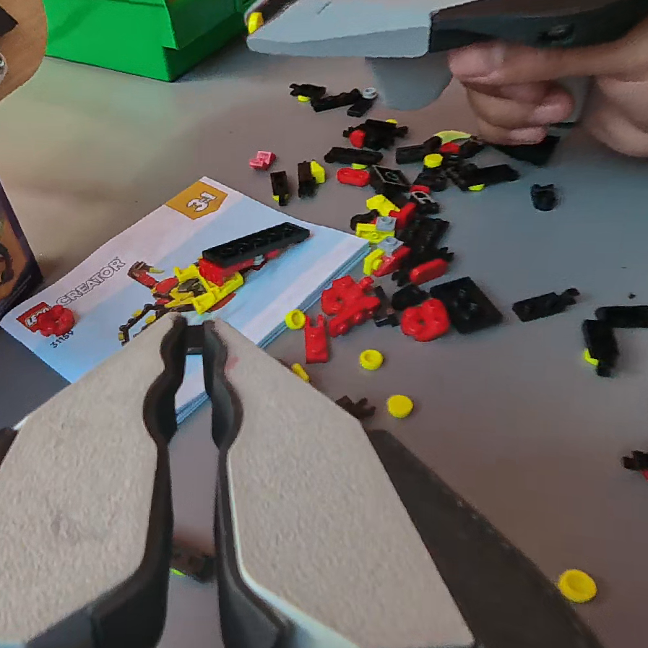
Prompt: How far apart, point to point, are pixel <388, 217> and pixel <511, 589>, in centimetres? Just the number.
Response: 21.2

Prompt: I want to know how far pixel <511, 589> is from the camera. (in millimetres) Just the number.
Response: 74

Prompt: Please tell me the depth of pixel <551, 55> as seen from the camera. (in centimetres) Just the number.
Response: 22.6

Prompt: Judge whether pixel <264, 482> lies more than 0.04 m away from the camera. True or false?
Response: true

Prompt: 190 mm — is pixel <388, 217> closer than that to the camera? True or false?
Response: false

